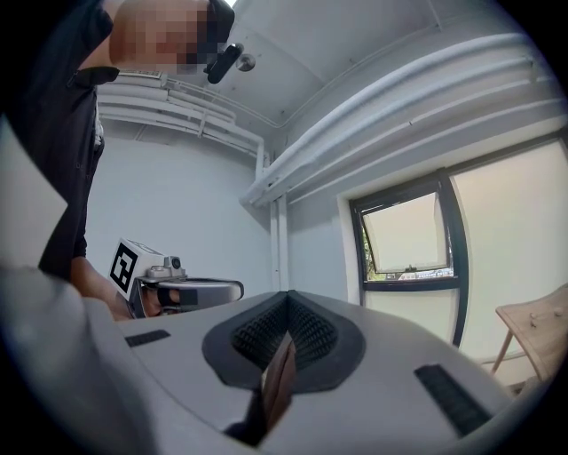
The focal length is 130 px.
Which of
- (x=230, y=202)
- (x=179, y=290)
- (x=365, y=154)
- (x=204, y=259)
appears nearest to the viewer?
(x=179, y=290)

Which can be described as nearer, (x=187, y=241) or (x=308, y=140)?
(x=308, y=140)

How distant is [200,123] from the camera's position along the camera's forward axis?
4.149 ft

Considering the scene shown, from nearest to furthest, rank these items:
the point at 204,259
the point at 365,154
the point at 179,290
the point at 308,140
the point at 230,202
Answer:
the point at 179,290 → the point at 308,140 → the point at 365,154 → the point at 204,259 → the point at 230,202

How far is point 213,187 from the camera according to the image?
5.363ft

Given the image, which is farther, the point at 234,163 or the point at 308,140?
the point at 234,163

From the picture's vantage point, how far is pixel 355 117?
0.618 meters

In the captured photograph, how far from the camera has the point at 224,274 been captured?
4.929 feet

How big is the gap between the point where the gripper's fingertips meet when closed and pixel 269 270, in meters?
1.885

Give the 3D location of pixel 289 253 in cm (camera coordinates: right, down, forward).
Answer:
(4.5, 36.1, 173.2)

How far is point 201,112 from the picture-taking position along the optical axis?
1130 millimetres

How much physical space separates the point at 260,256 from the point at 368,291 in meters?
1.404

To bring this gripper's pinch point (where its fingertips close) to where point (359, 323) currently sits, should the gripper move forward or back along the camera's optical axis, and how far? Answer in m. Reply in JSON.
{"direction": "back", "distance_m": 0.049}

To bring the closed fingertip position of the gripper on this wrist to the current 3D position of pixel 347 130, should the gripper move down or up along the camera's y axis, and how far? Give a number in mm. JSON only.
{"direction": "up", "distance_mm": 734}

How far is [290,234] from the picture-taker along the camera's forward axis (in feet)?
5.806

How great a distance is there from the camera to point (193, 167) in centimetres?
149.7

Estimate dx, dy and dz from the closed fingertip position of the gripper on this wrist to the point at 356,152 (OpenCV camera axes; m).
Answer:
(0.597, -0.675, 0.868)

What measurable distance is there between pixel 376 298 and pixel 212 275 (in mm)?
1825

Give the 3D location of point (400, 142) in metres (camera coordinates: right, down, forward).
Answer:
(0.898, -0.656, 0.758)

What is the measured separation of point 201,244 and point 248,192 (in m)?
0.852

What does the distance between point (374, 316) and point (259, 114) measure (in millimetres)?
2312

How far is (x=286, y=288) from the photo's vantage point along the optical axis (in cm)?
144.6

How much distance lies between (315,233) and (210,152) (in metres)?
1.857

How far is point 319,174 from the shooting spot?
132.0cm

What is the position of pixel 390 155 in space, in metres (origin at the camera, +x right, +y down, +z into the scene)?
(0.835, -0.565, 0.848)

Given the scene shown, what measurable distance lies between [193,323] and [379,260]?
1.751m

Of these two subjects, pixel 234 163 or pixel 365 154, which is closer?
pixel 365 154
